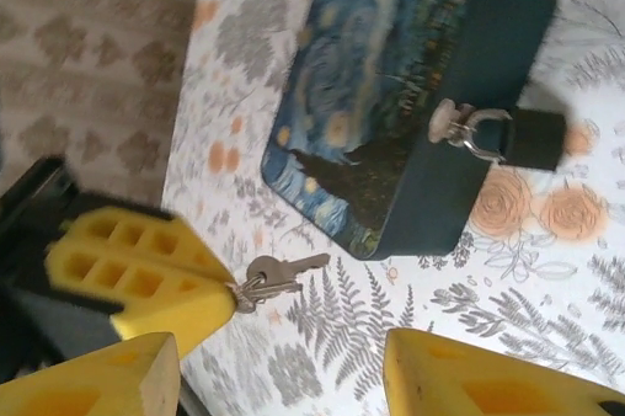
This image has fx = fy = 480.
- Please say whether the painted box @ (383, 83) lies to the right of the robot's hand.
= Yes
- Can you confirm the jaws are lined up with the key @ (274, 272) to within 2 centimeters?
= No
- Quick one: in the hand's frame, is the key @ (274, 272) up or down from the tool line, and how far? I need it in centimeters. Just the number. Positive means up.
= -3.7
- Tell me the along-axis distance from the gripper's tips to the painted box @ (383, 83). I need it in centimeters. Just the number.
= 18.8
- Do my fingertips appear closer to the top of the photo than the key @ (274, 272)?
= No
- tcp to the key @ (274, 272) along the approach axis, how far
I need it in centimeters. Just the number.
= 7.4
